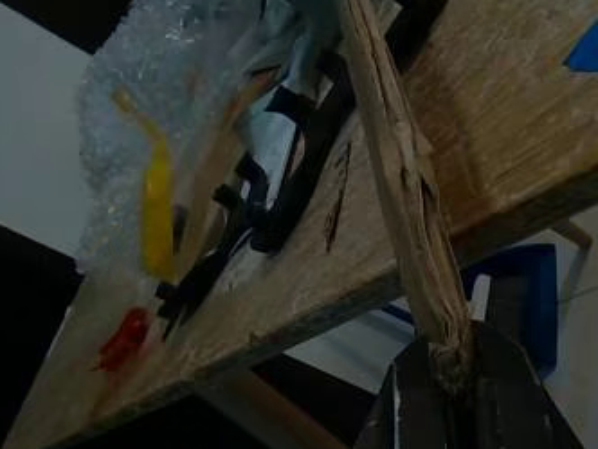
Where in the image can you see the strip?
(389, 164)

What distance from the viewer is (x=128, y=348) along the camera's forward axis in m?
0.399

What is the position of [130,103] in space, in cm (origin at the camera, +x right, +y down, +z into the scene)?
(-9.2, -6.7, 42.2)

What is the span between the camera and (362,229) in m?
0.206

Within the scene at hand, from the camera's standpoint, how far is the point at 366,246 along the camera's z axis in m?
0.198

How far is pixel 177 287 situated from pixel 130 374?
6.1 centimetres

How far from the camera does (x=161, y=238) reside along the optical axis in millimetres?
379

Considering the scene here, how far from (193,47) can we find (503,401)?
1.121 ft

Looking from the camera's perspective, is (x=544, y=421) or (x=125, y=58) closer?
(x=544, y=421)

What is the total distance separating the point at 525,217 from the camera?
0.148 metres

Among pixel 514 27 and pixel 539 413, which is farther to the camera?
pixel 514 27

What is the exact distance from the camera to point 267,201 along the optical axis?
0.281 meters

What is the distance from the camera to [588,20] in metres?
0.157

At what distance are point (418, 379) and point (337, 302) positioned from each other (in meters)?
0.117

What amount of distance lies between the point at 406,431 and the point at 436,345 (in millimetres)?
15

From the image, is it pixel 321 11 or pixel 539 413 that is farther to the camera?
pixel 321 11

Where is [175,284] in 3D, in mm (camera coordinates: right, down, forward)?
(-57, 28, 352)

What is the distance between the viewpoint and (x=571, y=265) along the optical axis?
46.15 inches
